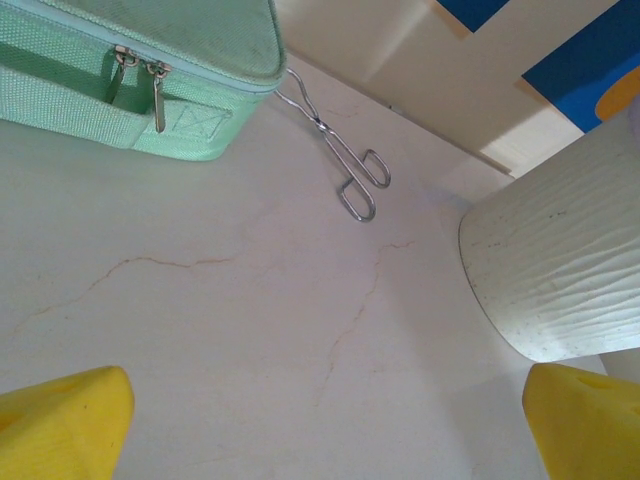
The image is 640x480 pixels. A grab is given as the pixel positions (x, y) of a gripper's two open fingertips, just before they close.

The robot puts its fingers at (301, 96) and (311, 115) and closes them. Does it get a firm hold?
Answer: No

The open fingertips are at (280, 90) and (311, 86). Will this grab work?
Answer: Yes

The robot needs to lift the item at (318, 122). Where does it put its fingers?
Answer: [[288, 113], [320, 102]]

